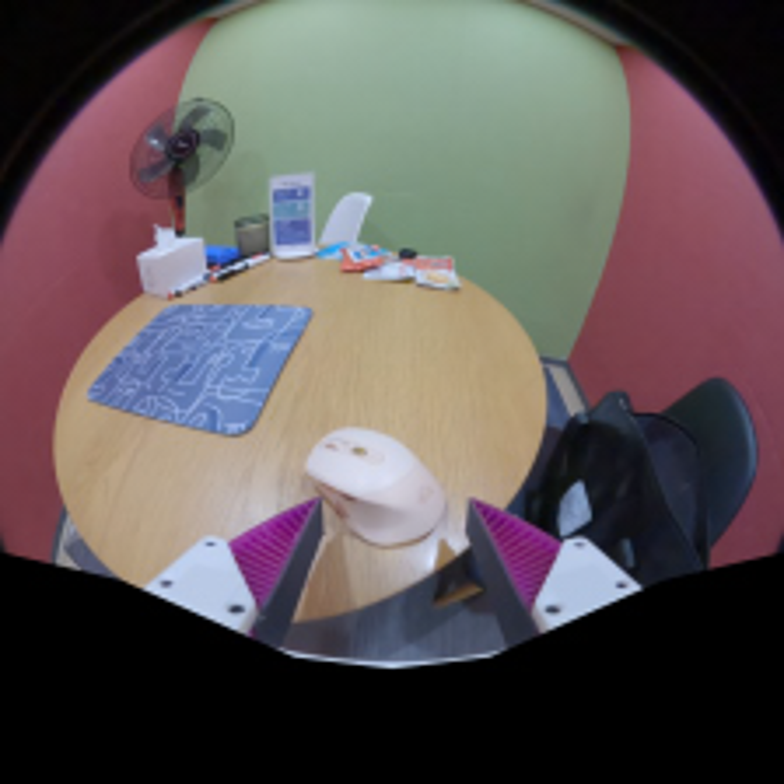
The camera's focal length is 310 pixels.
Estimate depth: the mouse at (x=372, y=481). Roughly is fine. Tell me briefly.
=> 8 in.
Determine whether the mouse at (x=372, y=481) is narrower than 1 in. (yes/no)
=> no
